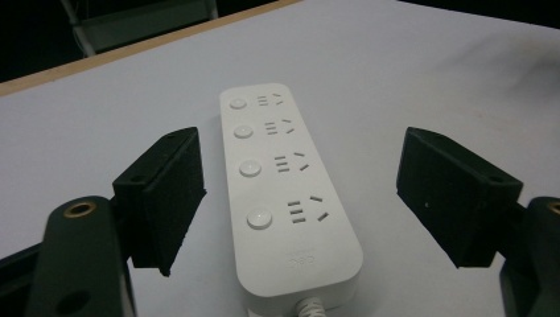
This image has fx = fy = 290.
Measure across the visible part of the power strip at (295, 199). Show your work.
Actual size: about 6.8 cm
Endpoints: (230, 206), (336, 195)
Size in pixels = sqrt((336 - 230)^2 + (206 - 195)^2) = 107 px
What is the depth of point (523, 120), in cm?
28.1
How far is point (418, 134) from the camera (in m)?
0.10
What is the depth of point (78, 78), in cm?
38.7
